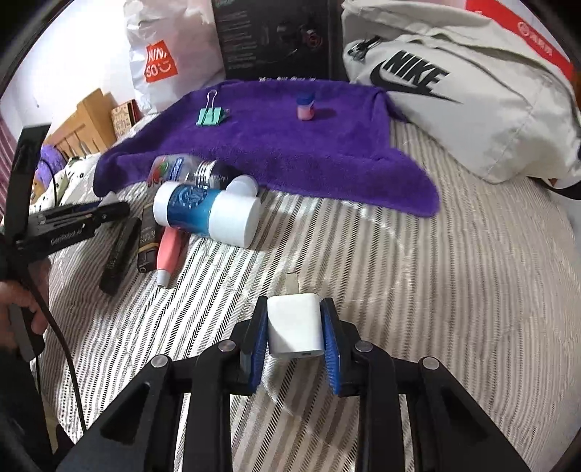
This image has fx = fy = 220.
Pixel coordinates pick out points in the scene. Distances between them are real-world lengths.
- How far do you reckon pixel x=345, y=85 is from pixel x=139, y=282?
- The 3D distance between pixel x=345, y=85 and pixel x=139, y=282 comes to 13.3 inches.
- Order pixel x=345, y=85 and pixel x=131, y=207 by distance to the camera: which is closest?
- Between pixel x=345, y=85 and pixel x=131, y=207, the lens is nearest to pixel x=131, y=207.
- Let me know whether pixel x=334, y=327 is farther from the camera than 6 inches. (yes/no)
- No.
- How far do you reckon pixel x=334, y=327 is from pixel x=319, y=203?
- A string stretched from pixel x=334, y=327 to pixel x=319, y=203 would measure 4.4 inches.
- I want to know how far pixel x=319, y=203 is from the camera.
- Seen from the camera, pixel x=319, y=203 lies at a depth of 6.9 inches.
- How far into the scene is pixel x=139, y=282, counting from the camera?
- Pixel x=139, y=282 has a depth from the camera of 5.8 inches.
